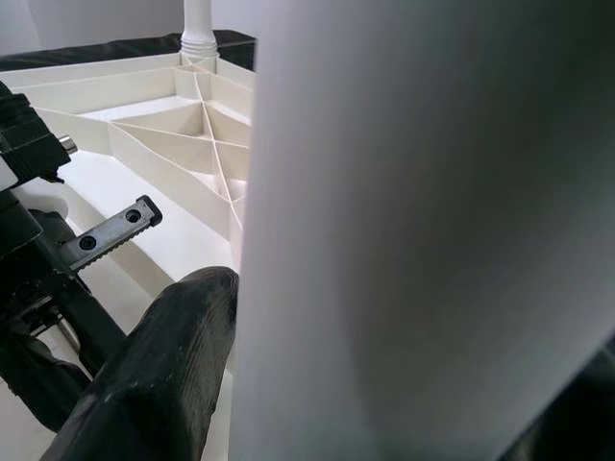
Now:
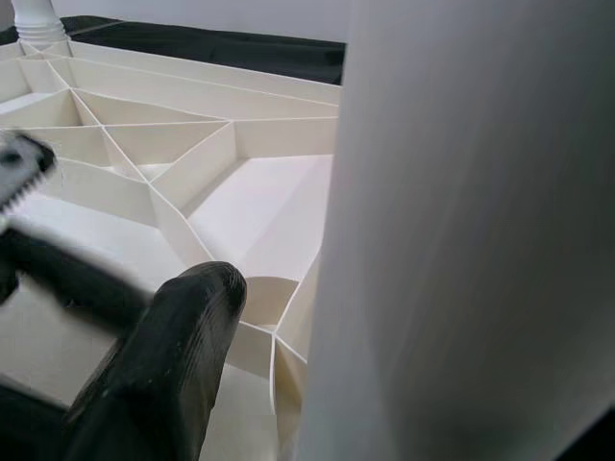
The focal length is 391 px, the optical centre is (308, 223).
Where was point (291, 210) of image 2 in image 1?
hidden
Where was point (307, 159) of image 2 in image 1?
hidden
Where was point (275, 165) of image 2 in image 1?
hidden
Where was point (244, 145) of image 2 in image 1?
hidden
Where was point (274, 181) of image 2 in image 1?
hidden
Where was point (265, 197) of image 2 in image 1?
hidden
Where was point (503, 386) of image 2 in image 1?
out of view
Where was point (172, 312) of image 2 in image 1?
on the gripper
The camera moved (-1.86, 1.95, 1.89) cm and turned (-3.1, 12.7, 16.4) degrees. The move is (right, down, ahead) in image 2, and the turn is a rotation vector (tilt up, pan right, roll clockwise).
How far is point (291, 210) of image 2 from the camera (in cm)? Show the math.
Match in image 1: hidden, so can't triangulate
Depth ≈ 26.6 cm
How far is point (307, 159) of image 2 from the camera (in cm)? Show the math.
Match in image 1: hidden, so can't triangulate
Depth ≈ 32.2 cm
